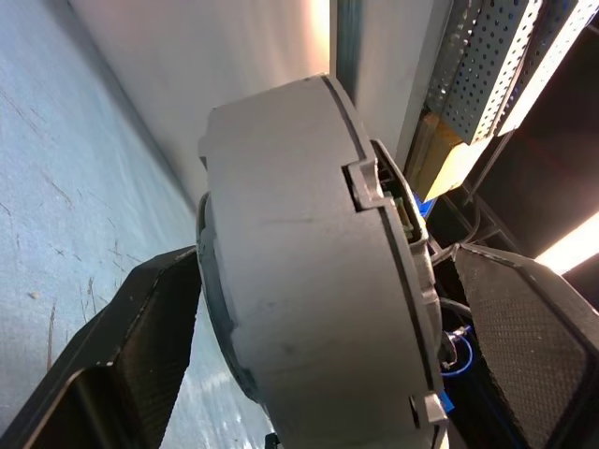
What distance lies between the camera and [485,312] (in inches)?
3.38

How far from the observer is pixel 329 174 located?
0.072 metres

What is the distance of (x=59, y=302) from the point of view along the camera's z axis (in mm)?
157

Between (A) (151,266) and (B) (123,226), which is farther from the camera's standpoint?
(B) (123,226)

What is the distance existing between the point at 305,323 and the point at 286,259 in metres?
0.012

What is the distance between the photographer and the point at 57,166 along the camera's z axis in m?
0.218

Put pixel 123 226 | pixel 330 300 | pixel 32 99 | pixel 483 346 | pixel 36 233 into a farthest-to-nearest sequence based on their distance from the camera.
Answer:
pixel 123 226 > pixel 32 99 > pixel 36 233 > pixel 483 346 > pixel 330 300

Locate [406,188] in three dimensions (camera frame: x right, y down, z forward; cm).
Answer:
(2.5, -1.0, 8.7)

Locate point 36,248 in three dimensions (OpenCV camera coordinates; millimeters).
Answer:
(-114, 8, 158)

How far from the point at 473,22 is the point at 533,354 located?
2.273 feet

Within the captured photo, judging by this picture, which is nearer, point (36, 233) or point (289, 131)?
point (289, 131)

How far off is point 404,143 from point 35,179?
78.8 centimetres

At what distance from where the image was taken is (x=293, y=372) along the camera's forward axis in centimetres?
6.9

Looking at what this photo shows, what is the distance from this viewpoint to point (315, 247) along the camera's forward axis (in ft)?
0.222

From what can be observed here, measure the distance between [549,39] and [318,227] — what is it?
677mm

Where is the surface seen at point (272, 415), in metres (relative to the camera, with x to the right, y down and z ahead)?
(-0.005, 0.036, 0.071)

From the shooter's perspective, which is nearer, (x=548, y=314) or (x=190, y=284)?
(x=548, y=314)

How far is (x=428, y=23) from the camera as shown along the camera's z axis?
646 mm

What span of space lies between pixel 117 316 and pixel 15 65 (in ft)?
0.817

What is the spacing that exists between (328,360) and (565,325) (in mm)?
41

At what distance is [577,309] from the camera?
65 millimetres

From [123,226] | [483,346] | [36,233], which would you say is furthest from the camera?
[123,226]

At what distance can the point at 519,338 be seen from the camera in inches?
2.88
